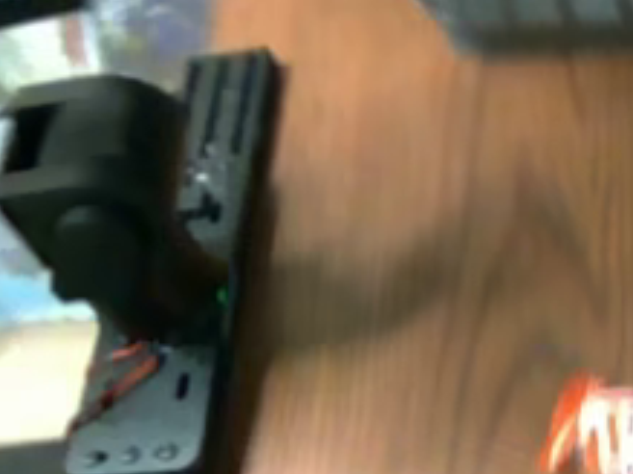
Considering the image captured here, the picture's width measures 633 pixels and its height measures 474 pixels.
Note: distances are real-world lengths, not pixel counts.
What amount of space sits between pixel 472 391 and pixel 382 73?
25.1cm

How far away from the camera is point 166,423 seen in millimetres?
504

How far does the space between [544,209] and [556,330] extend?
0.081 metres

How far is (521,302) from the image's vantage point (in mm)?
505

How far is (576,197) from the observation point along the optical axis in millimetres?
532

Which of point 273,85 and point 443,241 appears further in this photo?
point 273,85

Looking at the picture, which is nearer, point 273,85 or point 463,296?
point 463,296

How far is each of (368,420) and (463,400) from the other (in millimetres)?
51

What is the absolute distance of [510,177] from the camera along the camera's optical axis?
0.557 m

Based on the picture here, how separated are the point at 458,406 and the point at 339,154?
19.9 centimetres

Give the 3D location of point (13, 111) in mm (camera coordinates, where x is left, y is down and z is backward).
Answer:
(133, -57, -461)

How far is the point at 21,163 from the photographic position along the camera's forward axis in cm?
45.7

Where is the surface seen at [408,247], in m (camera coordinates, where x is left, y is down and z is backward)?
(-0.056, 0.006, -0.551)

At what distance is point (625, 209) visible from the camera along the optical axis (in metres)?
0.516

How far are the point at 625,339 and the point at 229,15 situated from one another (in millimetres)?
406

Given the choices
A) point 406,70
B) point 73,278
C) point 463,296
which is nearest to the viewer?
point 73,278

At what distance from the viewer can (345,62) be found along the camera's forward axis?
66.1cm

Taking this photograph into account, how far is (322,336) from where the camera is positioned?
0.536 meters

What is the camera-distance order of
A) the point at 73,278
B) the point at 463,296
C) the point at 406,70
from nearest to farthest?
1. the point at 73,278
2. the point at 463,296
3. the point at 406,70

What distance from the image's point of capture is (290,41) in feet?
2.267

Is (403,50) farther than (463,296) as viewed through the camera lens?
Yes

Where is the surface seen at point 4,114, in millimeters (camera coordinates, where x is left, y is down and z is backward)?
(137, -56, -464)

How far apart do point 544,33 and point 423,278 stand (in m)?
0.173
